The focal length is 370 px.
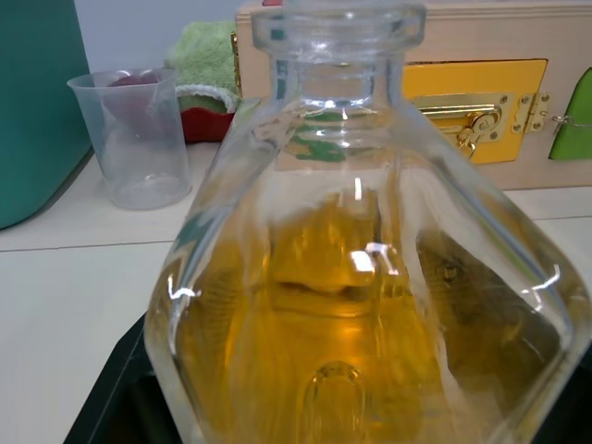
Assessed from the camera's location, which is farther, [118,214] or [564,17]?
[118,214]

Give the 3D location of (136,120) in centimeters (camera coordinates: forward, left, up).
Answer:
(24.7, 10.9, 6.9)

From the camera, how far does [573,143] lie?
26.7 centimetres

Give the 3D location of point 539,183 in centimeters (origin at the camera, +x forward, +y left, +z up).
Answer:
(28.6, -19.3, 3.1)

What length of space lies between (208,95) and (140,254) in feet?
0.55

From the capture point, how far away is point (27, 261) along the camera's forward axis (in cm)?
23.7

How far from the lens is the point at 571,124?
25.8cm

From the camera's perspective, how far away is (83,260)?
23.7cm

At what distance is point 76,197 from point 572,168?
40.5cm

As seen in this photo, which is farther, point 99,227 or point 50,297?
point 99,227

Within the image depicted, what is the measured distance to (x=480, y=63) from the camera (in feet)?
0.77

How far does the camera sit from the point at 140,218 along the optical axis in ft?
0.92

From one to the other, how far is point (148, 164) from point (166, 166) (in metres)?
0.01

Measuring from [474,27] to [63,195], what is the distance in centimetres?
34.2

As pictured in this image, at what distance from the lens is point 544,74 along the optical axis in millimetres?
245

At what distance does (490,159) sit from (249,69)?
186mm

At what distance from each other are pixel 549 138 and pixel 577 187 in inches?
2.25

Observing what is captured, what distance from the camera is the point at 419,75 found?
9.22 inches

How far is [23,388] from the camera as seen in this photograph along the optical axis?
0.517 ft

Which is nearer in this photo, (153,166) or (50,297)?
(50,297)

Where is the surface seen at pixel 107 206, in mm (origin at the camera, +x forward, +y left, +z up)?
(297, 154, 13)
